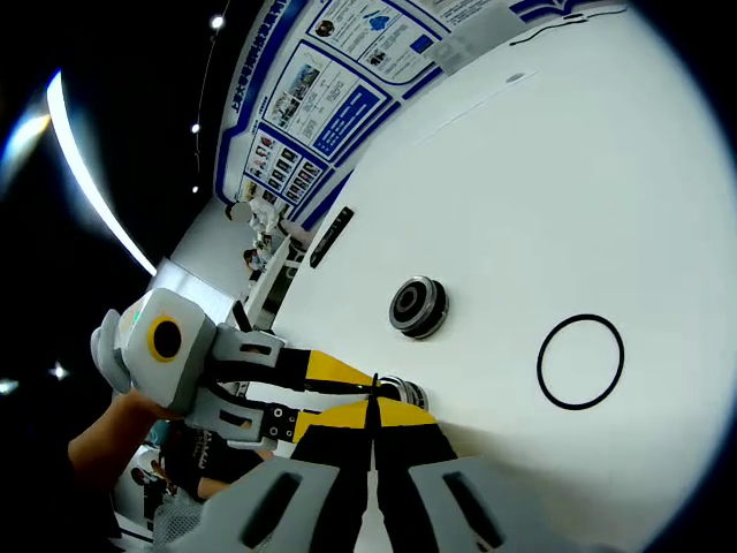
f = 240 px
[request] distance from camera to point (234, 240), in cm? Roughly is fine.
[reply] approx. 378 cm
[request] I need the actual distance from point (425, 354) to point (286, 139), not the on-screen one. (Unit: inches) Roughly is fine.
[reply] approx. 119 in
